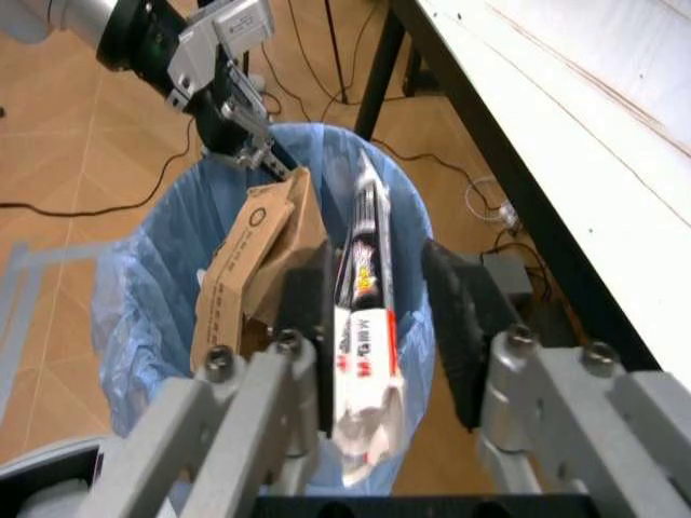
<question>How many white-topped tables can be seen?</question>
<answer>There is one white-topped table.</answer>
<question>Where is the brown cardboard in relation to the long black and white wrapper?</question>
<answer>The brown cardboard is to the left of the long black and white wrapper.</answer>
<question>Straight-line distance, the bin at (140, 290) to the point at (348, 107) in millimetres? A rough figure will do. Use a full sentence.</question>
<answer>distance from the bin at (140, 290) to the point at (348, 107) is roughly 1568 mm</answer>
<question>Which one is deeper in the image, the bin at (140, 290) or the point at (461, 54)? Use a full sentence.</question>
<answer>Looking at the point at (461, 54) and the bin at (140, 290), the one further back is the point at (461, 54).</answer>
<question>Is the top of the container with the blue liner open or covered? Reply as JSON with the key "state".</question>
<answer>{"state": "open"}</answer>
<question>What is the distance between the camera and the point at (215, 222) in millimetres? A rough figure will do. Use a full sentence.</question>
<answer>The image puts the point at (215, 222) at a depth of 322 mm.</answer>
